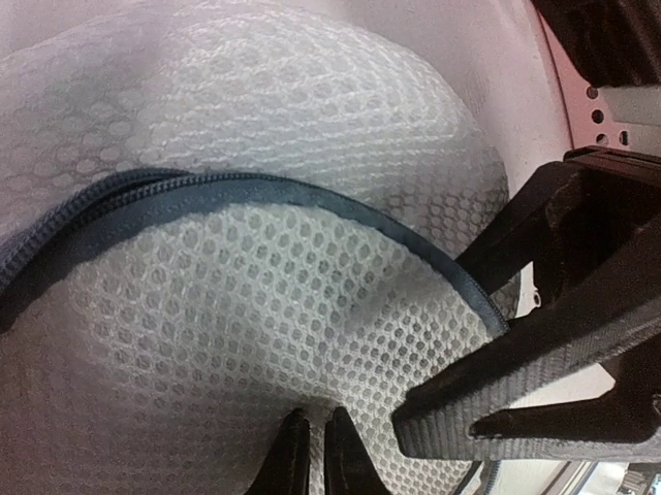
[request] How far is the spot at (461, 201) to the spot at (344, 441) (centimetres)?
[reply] 9 centimetres
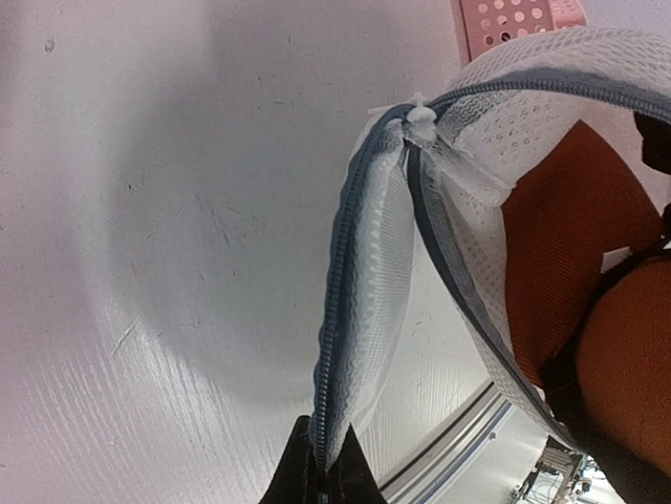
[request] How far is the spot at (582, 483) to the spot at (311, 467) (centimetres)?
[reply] 366 centimetres
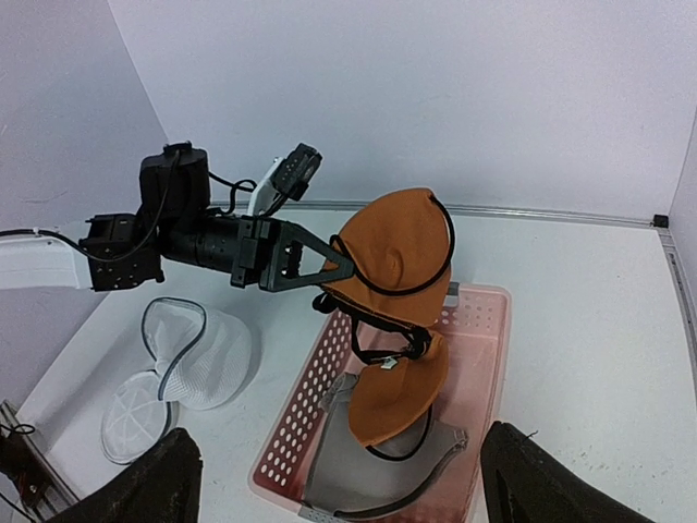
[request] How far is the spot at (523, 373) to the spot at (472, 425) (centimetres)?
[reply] 9 centimetres
